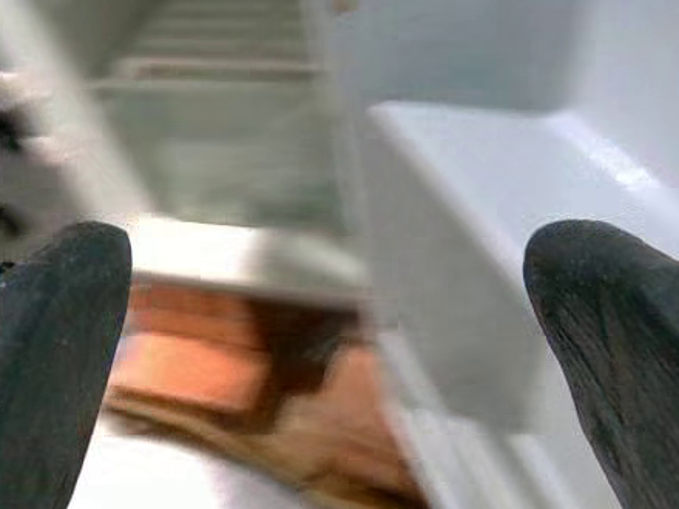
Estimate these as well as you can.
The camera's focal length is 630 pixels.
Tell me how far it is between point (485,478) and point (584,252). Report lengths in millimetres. 419
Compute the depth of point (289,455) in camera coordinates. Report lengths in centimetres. 84.1
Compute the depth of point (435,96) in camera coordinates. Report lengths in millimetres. 298
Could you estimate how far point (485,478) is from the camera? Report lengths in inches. 18.4
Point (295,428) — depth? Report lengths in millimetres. 875
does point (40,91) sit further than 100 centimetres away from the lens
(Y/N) N
